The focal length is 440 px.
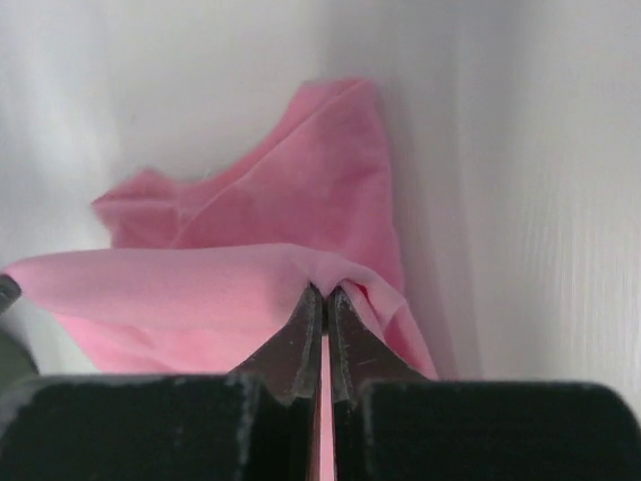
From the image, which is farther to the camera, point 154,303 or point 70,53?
point 70,53

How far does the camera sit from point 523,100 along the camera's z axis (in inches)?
7.38

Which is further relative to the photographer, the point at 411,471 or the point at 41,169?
the point at 41,169

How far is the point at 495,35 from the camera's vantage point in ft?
0.618

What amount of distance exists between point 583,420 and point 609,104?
0.183 m

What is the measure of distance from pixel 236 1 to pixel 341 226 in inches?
5.62

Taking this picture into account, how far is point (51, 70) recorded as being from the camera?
0.352 meters

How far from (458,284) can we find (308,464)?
0.173m

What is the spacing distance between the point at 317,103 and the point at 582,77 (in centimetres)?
12.2

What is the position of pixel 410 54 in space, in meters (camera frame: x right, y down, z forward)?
(0.042, -0.088, 0.208)

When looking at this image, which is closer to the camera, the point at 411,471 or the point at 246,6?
the point at 411,471

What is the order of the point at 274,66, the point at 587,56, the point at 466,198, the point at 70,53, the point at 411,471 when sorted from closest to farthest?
the point at 411,471 → the point at 587,56 → the point at 466,198 → the point at 274,66 → the point at 70,53

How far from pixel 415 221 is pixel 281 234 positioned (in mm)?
76

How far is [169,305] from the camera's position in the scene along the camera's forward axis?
188 millimetres

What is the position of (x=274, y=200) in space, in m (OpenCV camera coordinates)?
(-0.026, -0.023, 0.253)

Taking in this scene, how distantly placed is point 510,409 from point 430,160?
0.629ft

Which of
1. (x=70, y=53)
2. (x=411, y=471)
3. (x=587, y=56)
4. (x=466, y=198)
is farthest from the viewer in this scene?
(x=70, y=53)

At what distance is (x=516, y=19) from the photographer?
0.601 feet

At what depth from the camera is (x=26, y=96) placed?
37.6 centimetres

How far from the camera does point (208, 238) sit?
282 millimetres

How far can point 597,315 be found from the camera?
0.188 m

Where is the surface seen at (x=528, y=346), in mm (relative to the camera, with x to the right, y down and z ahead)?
(98, 50, 206)

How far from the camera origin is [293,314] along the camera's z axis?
11.6 centimetres
